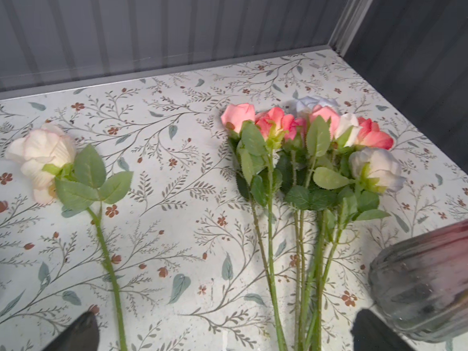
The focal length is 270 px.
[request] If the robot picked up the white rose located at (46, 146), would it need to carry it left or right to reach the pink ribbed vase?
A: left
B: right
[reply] B
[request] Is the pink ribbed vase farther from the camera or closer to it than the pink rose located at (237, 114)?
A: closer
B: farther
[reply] A
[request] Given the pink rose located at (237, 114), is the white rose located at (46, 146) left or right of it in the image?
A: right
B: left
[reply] B
